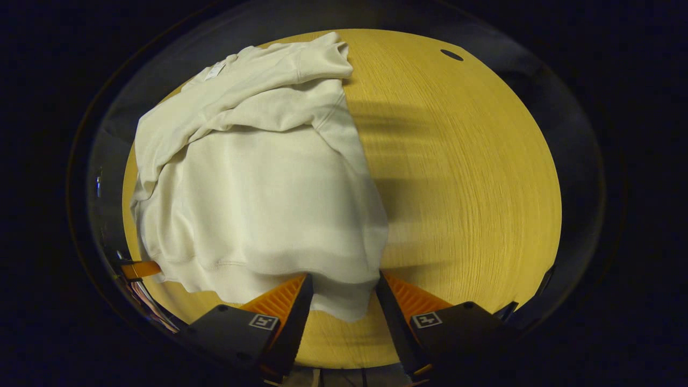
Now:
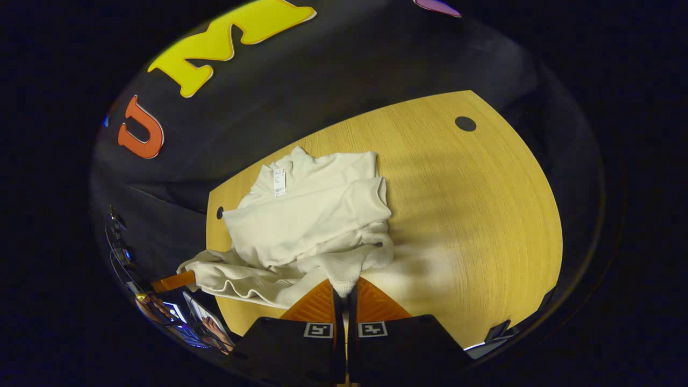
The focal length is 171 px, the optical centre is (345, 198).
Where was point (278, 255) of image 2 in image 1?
[167, 149]
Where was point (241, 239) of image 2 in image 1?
[143, 144]
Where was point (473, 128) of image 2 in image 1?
[460, 61]
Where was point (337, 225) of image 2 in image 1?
[260, 81]
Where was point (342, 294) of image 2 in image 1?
on the gripper
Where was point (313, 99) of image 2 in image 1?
out of view
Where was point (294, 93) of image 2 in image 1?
out of view
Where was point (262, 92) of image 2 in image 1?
out of view
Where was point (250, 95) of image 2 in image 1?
out of view
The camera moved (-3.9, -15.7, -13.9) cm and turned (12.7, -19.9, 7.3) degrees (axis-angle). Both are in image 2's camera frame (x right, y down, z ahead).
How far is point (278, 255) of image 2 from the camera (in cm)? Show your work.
Same point in image 1: (167, 149)
Lens distortion: too large to triangulate
Estimated depth ≈ 34.8 cm
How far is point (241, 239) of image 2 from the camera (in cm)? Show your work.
Same point in image 1: (143, 144)
Lens distortion: too large to triangulate
Estimated depth ≈ 40.0 cm
